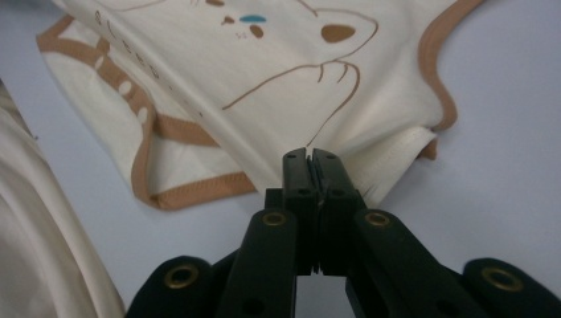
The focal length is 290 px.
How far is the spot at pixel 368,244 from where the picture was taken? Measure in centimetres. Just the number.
6.3
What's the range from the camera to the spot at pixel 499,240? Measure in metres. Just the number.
0.122
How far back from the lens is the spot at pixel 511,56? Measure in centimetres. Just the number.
16.5
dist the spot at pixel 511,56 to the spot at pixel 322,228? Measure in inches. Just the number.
6.7
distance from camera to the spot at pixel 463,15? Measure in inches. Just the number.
7.1
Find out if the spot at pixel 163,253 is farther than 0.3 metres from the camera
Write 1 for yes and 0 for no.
0
